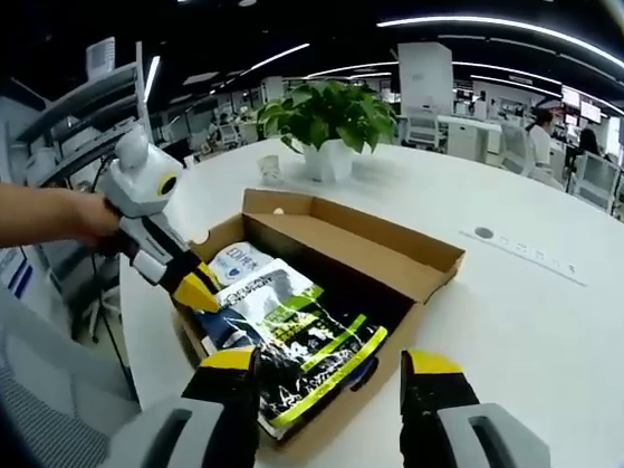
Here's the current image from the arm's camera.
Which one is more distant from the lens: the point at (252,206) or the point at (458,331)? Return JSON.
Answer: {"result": "point at (252,206)"}
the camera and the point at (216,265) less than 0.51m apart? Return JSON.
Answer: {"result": true}
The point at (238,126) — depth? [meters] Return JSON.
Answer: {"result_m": 5.466}
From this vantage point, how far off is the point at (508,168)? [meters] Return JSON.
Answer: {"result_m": 1.646}
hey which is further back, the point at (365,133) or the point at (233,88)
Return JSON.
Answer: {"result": "point at (233,88)"}
